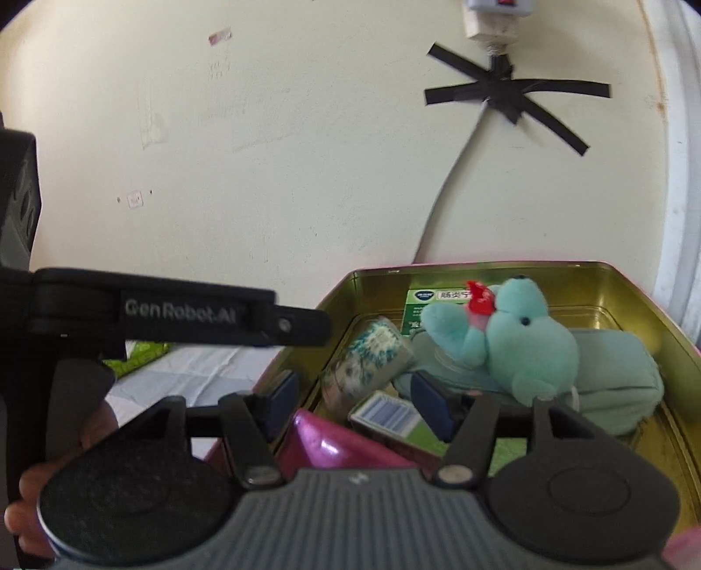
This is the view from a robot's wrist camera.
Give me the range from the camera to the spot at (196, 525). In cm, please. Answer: 4.0 centimeters, roughly.
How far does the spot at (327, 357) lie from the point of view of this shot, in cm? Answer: It's about 30.0 centimeters away.
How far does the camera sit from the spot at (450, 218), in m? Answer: Looks like 0.345 meters.
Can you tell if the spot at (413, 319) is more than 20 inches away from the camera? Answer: no
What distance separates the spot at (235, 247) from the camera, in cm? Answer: Close to 39.9 centimeters.
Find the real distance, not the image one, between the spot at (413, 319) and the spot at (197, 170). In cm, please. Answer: approx 32.0 centimeters
